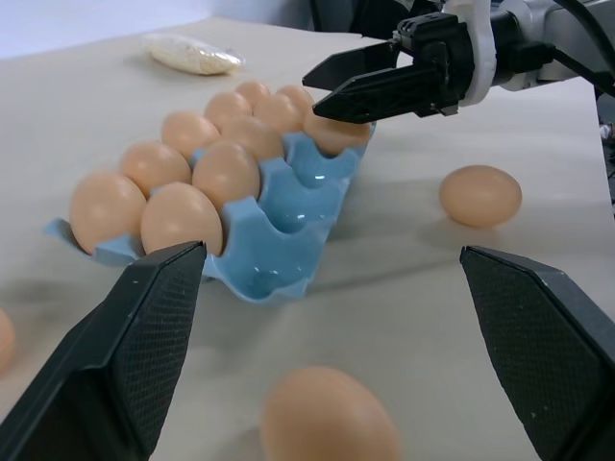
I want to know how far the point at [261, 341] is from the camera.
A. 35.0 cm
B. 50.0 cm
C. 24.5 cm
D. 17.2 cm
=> D. 17.2 cm
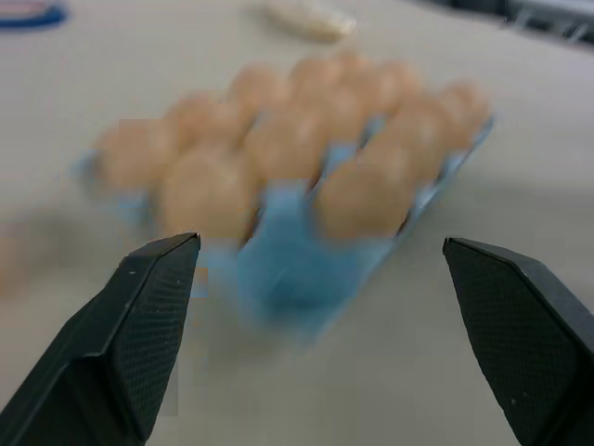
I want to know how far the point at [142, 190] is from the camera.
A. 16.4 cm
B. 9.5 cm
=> A. 16.4 cm
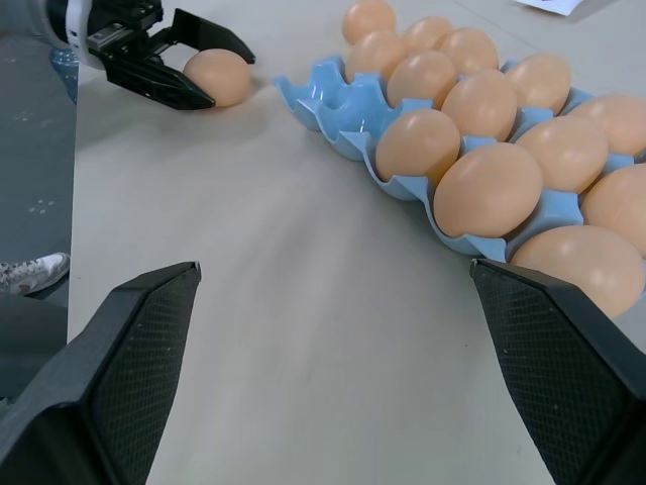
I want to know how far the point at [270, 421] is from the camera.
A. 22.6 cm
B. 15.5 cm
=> B. 15.5 cm
